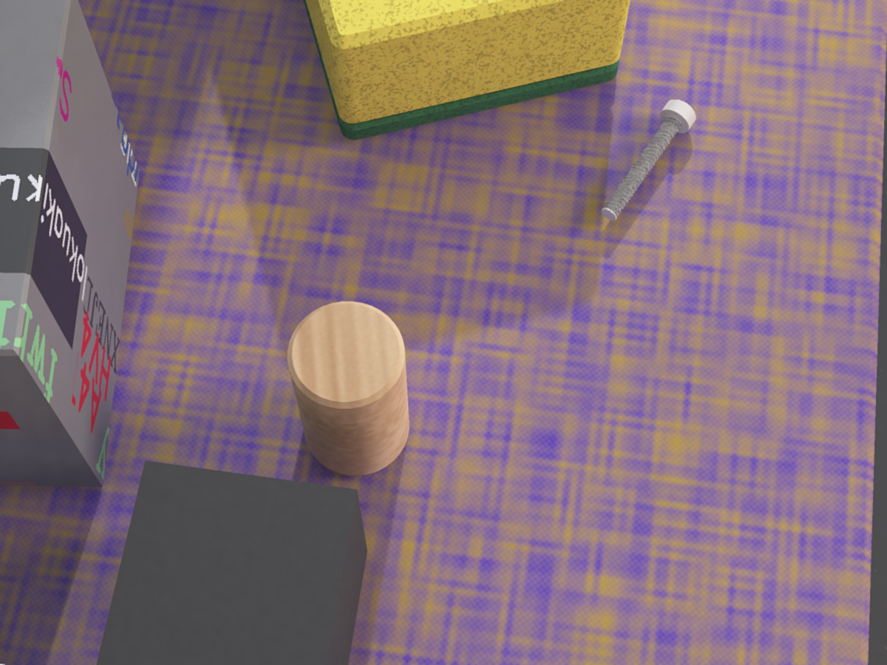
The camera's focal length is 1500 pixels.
**dist the cylinder near (350, 386) to the bolt near (672, 124)?**
11.0 cm.

**How long would a straight line from pixel (327, 648) to pixel (293, 235) be?**
11.0 cm.

**For this image, is the camera closer to the cylinder near (350, 386) or not, when compared with pixel (254, 373)? Reply YES or NO.**
YES.

**Give the depth of the bolt near (672, 124) relative to the camera.**
34.1 cm.

**how far away is pixel (254, 373) from pixel (142, 613)**
7.4 cm.

**Pixel (630, 262) from pixel (235, 270), distance?**
8.8 cm.

**Say the depth of pixel (293, 235).**
33.5 cm.

